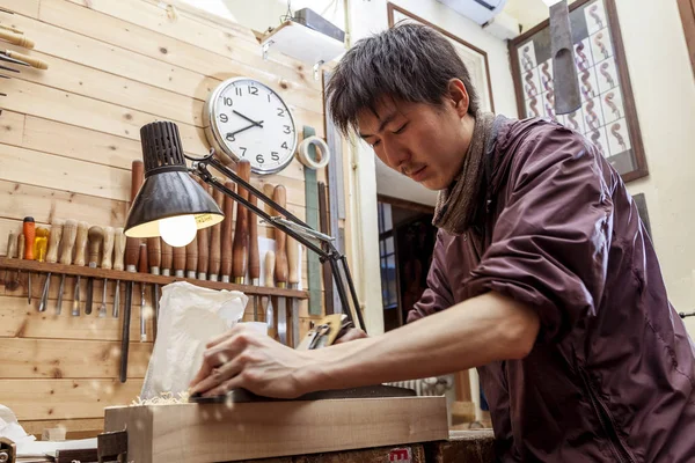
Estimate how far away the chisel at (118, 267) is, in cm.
228.3
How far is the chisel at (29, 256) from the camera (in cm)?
210.4
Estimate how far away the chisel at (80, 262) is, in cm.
219.1
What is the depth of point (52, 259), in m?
2.152
